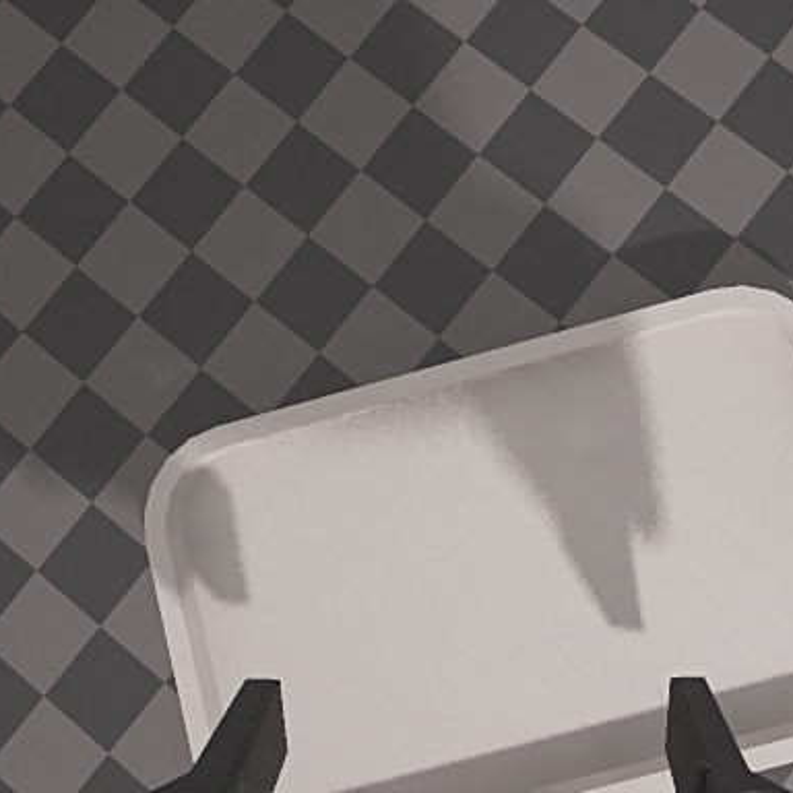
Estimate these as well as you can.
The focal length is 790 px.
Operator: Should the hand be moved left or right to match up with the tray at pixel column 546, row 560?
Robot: right
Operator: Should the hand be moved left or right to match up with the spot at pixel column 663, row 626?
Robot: right
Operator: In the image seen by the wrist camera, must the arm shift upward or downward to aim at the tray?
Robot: up
